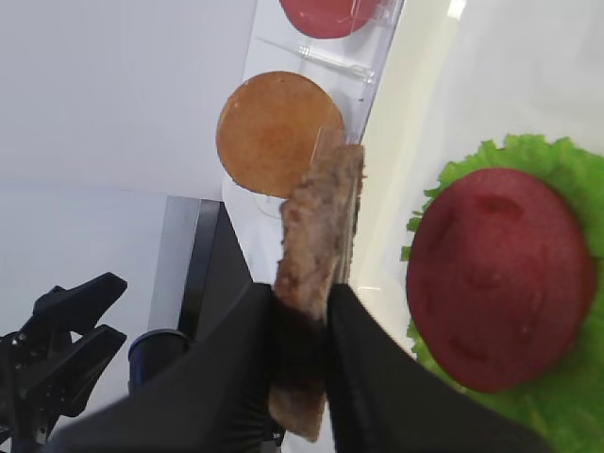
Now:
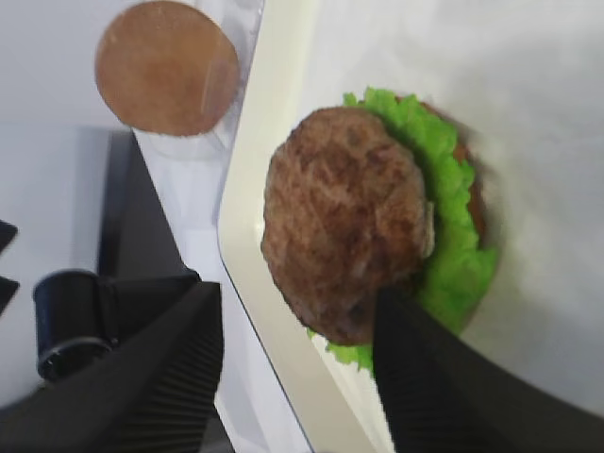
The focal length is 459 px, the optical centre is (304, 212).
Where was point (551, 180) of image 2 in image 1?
out of view
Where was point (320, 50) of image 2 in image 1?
[438, 109]
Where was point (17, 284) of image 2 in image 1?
[124, 338]
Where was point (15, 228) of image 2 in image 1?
[126, 284]
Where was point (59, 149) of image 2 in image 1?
[149, 219]
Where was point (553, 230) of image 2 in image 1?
out of view
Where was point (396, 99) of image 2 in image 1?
[547, 142]
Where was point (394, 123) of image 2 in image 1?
[543, 169]
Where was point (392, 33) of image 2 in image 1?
[526, 86]
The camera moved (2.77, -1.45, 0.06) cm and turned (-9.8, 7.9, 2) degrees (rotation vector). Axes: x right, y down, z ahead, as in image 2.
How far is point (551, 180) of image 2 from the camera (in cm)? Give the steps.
Match in image 1: out of view, so can't triangulate
Estimated depth ≈ 13.7 cm
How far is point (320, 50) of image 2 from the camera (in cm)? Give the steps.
Match in image 1: (438, 109)
Lens distortion: small
With the camera's turn undone = (438, 109) rotated by (9.8, -7.9, -2) degrees = (372, 23)
Shift in x = 372 − 320 = 52 px
Pixels from centre = 372 − 304 = 68 px
Depth = (focal length × move right − pixels from centre × move ahead) ÷ shift = (459 × 2.77 − 68 × 0.06) ÷ 52 = (1271.43 − 4.08) ÷ 52 = 1267.35 ÷ 52 = 24.4 cm
